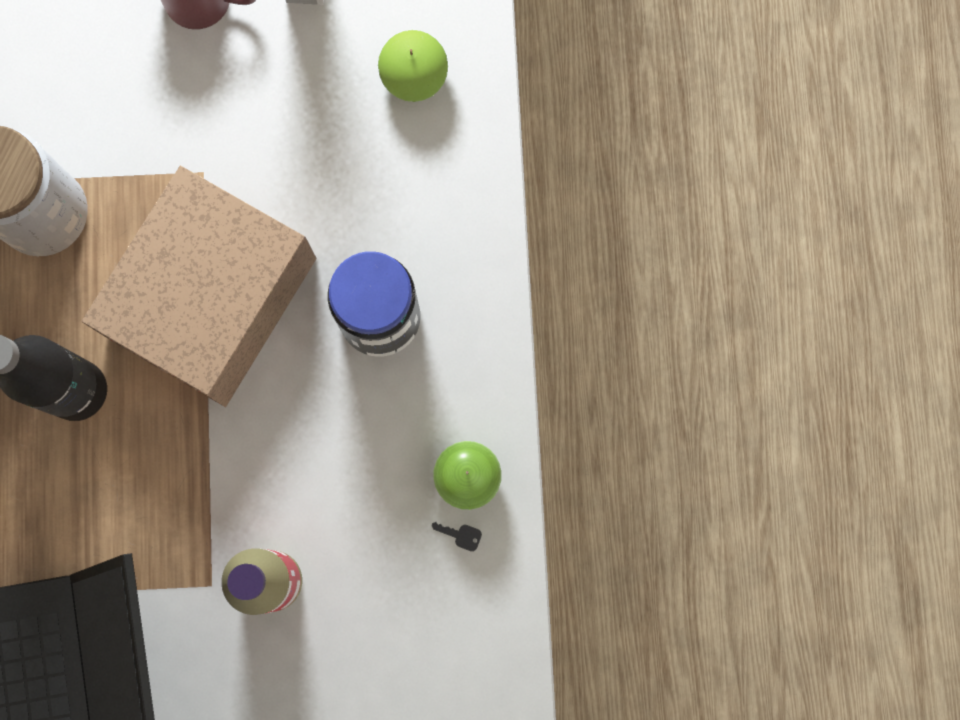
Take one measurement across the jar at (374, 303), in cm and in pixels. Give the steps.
Actual size: about 7.4 cm
Edges: (337, 322), (413, 284)
Size in pixels = sqrt((413 - 337)^2 + (322 - 284)^2) = 85 px
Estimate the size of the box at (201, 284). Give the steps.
Actual size: about 16.8 cm
Edges: (153, 364), (250, 205)
Size in pixels = sqrt((250 - 153)^2 + (364 - 205)^2) = 186 px
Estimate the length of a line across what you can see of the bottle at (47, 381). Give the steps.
Actual size: about 5.8 cm
Edges: (37, 409), (60, 346)
Size in pixels = sqrt((60 - 37)^2 + (409 - 346)^2) = 67 px
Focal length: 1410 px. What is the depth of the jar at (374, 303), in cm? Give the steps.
Distance from the camera = focal length * actual size / size in pixels = 1410 * 7.4 / 85 = 122.8 cm
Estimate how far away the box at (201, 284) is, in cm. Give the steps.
Distance from the camera = focal length * actual size / size in pixels = 1410 * 16.8 / 186 = 127.4 cm
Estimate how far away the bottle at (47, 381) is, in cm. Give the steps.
Distance from the camera = focal length * actual size / size in pixels = 1410 * 5.8 / 67 = 122.1 cm
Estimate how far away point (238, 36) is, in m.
1.402
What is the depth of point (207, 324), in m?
1.266
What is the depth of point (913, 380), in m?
2.272
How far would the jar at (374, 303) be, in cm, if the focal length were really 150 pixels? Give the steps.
Distance from the camera = focal length * actual size / size in pixels = 150 * 7.4 / 85 = 13.1 cm
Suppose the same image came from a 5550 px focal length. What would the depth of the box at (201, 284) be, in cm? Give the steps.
Distance from the camera = focal length * actual size / size in pixels = 5550 * 16.8 / 186 = 501.3 cm
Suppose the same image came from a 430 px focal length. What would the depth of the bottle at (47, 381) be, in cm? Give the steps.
Distance from the camera = focal length * actual size / size in pixels = 430 * 5.8 / 67 = 37.2 cm
